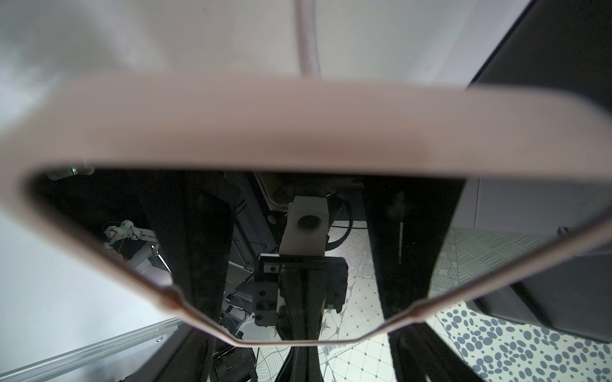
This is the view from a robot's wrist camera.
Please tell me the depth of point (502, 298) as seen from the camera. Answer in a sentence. I'd say 19.4 cm.
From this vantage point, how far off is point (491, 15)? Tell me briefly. About 9.6 cm from the camera.
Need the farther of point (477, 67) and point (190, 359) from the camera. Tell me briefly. Point (477, 67), I'd say.
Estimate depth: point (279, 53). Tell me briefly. About 6.6 cm from the camera.
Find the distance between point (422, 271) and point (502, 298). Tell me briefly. ~20.2 cm
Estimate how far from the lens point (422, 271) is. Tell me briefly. Depth: 6.9 cm.
